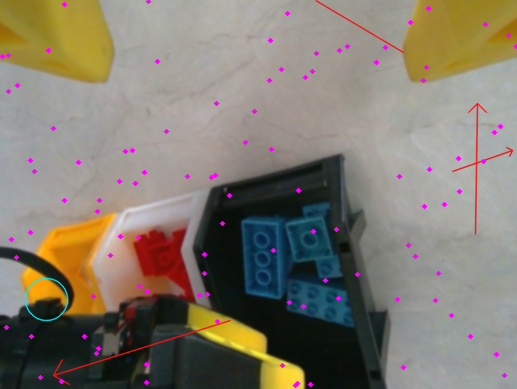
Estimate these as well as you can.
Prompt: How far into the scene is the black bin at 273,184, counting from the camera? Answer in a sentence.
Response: The range from the camera to the black bin at 273,184 is 26.6 cm.

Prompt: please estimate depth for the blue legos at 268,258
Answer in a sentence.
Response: The blue legos at 268,258 sits 27.5 cm from the camera.

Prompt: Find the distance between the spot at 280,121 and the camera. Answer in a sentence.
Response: The range from the camera to the spot at 280,121 is 29.0 cm.

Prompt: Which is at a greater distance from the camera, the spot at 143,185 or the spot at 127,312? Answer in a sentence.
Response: Between the spot at 143,185 and the spot at 127,312, the one lying at greater depth is the spot at 143,185.

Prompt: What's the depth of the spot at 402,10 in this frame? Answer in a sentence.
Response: From where the picture was taken, the spot at 402,10 is about 23.5 cm away.

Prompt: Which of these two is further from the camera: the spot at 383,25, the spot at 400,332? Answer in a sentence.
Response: Depth comparison of the spot at 383,25 and the spot at 400,332: the farther is the spot at 400,332.

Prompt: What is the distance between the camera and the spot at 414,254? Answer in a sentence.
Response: The distance between the lens and the spot at 414,254 is 26.7 cm.

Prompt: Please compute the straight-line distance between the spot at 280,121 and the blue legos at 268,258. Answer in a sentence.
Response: Between the spot at 280,121 and the blue legos at 268,258, the distance is 11.8 cm.

